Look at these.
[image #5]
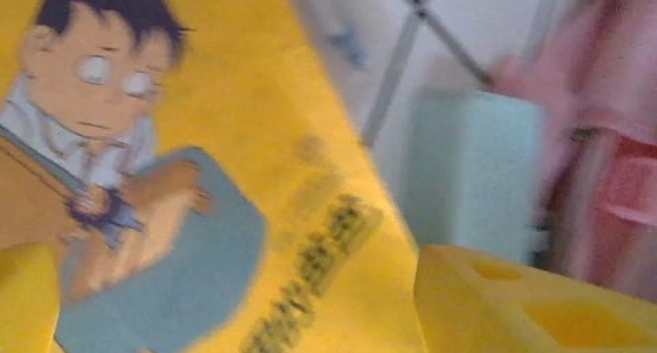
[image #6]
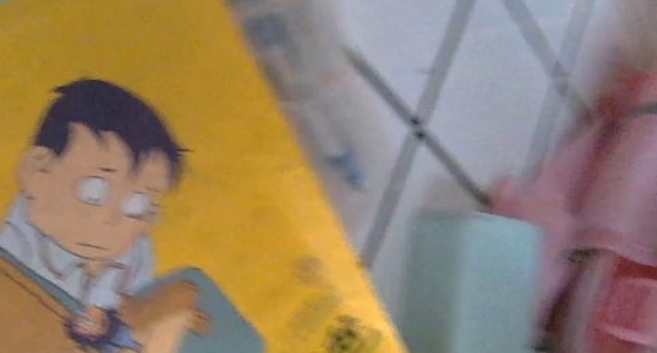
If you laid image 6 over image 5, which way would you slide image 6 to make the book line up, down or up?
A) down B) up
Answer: B
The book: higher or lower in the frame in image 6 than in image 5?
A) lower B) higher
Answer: A
